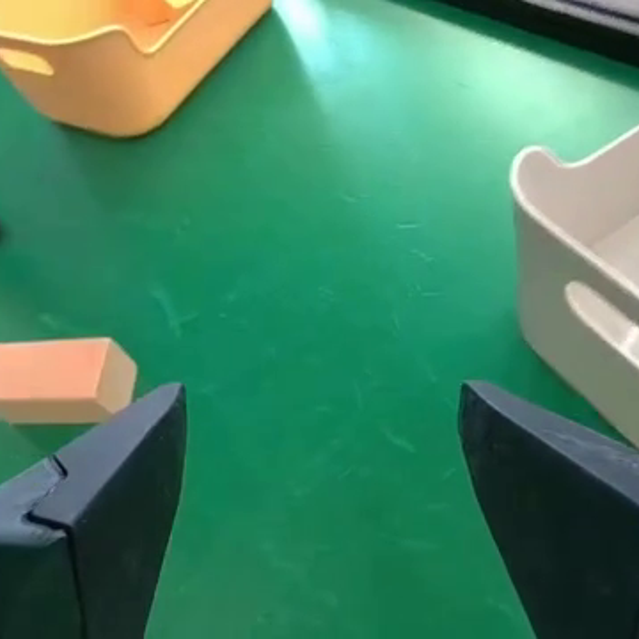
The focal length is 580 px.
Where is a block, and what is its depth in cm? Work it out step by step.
Location: (63, 380)
Edge pixels: (55, 341), (55, 423)
Span in pixels = 423 - 341 = 82 px
Actual span: about 3.6 cm
Depth = focal length * actual span / span in pixels = 580 * 3.6 / 82 = 25.5 cm
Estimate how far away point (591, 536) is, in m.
0.068
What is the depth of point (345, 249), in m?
0.284
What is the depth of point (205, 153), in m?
0.348
